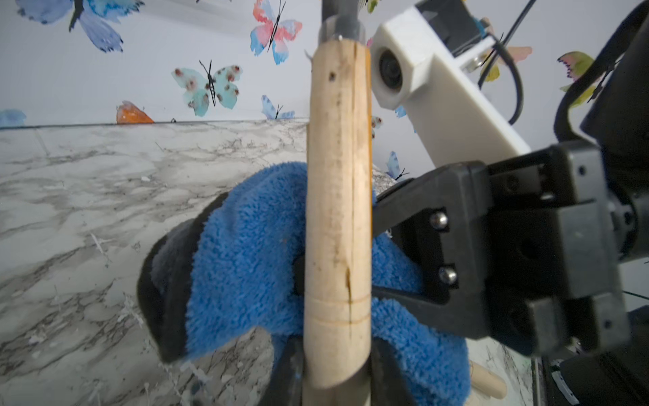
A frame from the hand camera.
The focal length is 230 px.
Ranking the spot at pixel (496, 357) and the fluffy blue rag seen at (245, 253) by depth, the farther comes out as the spot at pixel (496, 357).
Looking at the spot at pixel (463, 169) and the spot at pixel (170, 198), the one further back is the spot at pixel (170, 198).
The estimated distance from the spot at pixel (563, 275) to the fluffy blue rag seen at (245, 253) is 102 millimetres.
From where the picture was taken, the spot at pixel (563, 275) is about 67 millimetres away.
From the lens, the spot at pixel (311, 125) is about 78 millimetres away.
